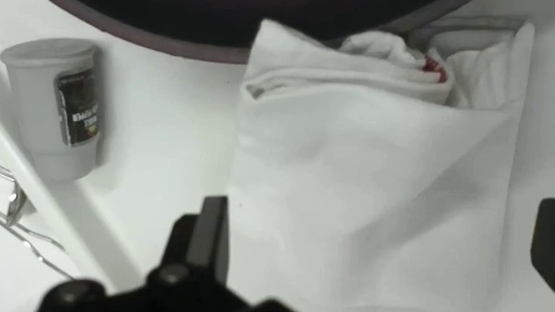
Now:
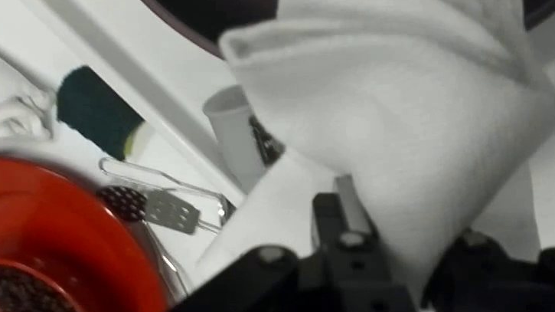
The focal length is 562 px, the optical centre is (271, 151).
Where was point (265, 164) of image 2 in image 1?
[70, 143]
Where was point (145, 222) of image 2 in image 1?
out of view
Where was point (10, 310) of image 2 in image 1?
out of view
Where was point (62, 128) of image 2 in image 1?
out of view
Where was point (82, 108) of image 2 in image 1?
out of view
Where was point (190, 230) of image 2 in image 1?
out of view
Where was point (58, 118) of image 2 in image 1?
out of view
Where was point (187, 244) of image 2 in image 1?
out of view
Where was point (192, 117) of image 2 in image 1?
out of view
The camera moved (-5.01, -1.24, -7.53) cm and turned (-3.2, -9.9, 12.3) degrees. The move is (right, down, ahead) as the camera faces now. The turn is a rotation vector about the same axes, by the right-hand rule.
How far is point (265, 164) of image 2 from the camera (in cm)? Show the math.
In image 1: (70, 143)
Lens distortion: small
Without the rotation = (70, 143) rotated by (3.2, 9.9, -12.3) degrees = (173, 144)
Disparity in x = 173 - 265 = -92 px
Pixels from centre = 173 - 271 = -98 px
Depth = (focal length * move right - pixels from centre * move ahead) / disparity = (562 * (-5.01) - (-98) * (-7.53)) / (-92) = (-2815.62 - 737.94) / (-92) = -3553.56 / (-92) = 38.6 cm
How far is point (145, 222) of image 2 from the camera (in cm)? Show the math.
In image 1: out of view, so can't triangulate
Estimated depth: about 47.2 cm
